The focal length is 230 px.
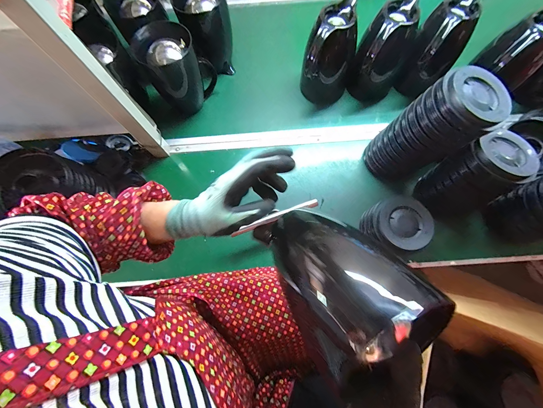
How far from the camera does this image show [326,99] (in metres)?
0.665

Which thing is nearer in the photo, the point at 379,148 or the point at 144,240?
the point at 144,240

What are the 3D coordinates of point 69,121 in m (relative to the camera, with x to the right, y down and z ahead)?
(-0.469, -0.191, 0.545)

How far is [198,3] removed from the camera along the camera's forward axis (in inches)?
22.15

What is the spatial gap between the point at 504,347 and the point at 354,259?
72.3 cm

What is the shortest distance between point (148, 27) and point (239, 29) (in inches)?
10.35

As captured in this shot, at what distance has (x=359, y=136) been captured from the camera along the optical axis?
2.108 ft

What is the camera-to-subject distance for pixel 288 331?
387mm

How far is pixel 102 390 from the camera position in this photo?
7.09 inches

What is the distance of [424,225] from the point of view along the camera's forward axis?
0.477m

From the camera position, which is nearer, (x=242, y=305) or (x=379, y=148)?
(x=242, y=305)

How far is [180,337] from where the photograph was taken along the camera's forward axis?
0.252 meters

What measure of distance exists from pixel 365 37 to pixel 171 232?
0.618 metres

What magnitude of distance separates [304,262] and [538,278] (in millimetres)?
1502

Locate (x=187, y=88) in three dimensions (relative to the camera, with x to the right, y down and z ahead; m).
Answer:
(-0.220, -0.304, 0.617)

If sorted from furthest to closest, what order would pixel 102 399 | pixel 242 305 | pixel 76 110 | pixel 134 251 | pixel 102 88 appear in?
pixel 76 110
pixel 102 88
pixel 242 305
pixel 134 251
pixel 102 399

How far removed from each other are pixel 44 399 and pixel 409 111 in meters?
0.616

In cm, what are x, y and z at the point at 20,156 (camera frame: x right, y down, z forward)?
(-46.1, -8.8, 43.0)

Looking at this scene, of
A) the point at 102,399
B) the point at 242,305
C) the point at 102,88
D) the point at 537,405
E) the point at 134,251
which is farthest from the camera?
the point at 537,405

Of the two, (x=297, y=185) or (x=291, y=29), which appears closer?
(x=297, y=185)

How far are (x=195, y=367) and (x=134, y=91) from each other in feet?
2.247

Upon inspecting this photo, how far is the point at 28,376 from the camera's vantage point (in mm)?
151

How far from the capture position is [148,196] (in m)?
0.353
